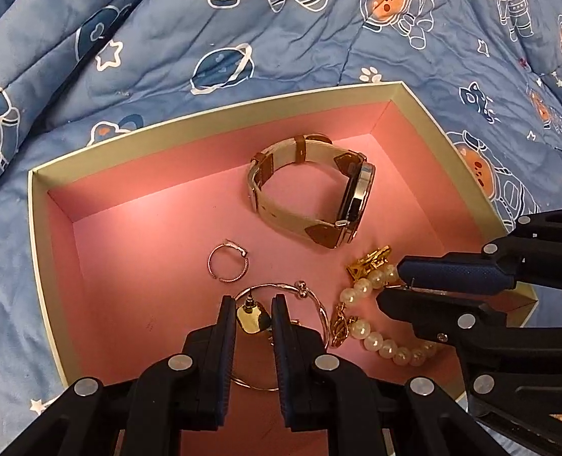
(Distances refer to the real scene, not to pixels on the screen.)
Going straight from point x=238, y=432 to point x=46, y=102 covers 0.201 m.
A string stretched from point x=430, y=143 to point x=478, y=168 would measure 0.094 m.
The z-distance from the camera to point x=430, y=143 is 0.158 m.
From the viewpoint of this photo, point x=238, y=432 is 0.113 m away.
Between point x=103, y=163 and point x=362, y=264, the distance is 0.130 m.
